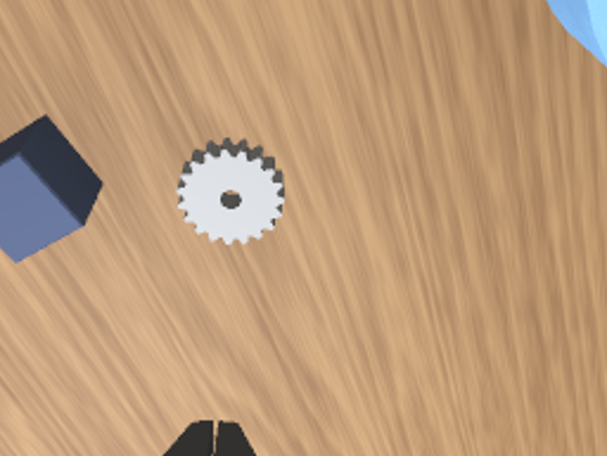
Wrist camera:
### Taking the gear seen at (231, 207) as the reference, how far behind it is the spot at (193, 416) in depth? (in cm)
About 7.6cm

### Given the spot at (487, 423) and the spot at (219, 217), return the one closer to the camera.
The spot at (219, 217)

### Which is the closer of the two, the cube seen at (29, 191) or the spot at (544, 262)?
The cube seen at (29, 191)

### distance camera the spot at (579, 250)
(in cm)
About 28.7cm

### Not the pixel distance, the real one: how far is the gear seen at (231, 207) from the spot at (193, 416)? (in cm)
About 13.3cm

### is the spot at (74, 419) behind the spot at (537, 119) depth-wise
Yes

